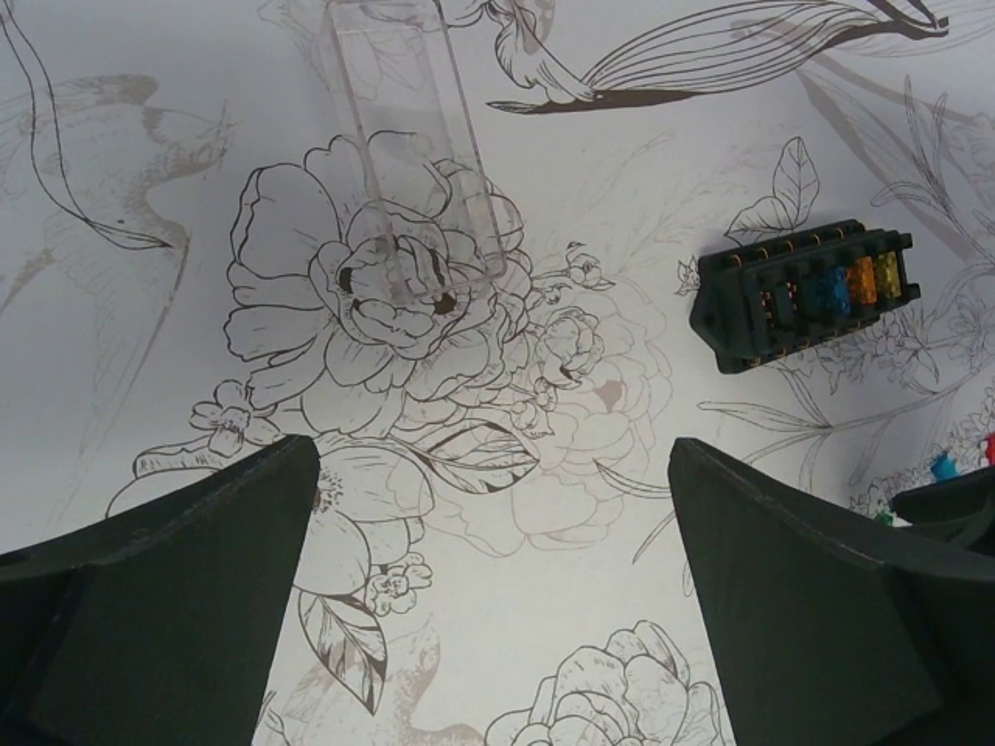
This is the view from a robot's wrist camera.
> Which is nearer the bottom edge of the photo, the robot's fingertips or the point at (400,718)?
The point at (400,718).
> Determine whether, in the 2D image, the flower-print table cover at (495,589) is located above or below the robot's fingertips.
Below.
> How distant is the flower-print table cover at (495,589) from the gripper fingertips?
10.2 centimetres.
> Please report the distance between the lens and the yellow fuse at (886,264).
25.5 centimetres.
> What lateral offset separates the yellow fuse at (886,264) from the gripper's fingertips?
Right 17.1 centimetres.
